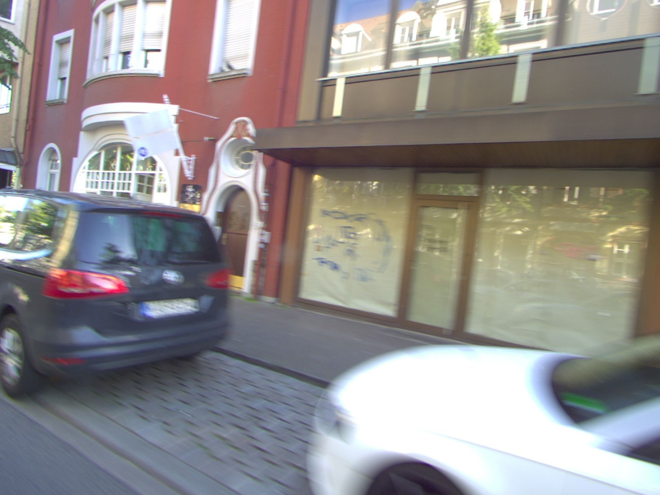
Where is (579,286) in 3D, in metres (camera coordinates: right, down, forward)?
(3.57, 0.54, 5.77)

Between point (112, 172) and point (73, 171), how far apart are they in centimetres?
125

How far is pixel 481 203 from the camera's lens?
649 centimetres

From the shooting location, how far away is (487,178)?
21.4 feet

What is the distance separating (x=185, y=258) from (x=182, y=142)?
24.7 feet

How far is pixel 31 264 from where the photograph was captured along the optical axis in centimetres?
323

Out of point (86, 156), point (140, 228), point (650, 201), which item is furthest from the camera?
point (86, 156)

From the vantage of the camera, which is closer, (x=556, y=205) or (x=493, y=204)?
(x=556, y=205)

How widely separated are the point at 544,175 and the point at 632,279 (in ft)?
5.92

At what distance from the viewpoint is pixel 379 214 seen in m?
7.48

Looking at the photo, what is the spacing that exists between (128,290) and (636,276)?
6.12 meters

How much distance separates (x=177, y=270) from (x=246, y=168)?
619 cm

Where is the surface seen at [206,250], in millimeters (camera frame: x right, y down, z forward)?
(-1195, 27, 3966)

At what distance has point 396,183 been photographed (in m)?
7.34

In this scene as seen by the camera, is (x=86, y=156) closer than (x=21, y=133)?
Yes

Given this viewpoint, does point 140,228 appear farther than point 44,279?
Yes

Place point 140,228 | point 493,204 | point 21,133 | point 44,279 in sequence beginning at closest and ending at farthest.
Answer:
point 44,279 → point 140,228 → point 493,204 → point 21,133

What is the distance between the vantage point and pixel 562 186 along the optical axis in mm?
5947

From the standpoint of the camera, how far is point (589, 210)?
5.77 metres

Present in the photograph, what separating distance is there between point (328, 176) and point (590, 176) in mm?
4415

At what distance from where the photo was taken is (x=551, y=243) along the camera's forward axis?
598 cm

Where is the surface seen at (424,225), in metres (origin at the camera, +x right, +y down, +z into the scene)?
(1.64, -0.37, 7.05)

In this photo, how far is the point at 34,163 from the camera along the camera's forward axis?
47.7ft
